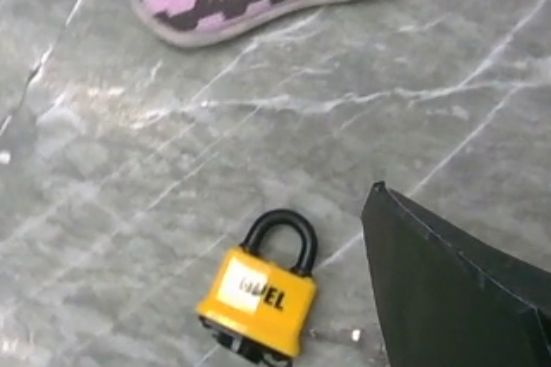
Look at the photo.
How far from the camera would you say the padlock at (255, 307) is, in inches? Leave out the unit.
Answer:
11.8
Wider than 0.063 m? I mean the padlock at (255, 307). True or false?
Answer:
false
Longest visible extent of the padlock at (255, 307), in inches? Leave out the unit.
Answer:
2.7
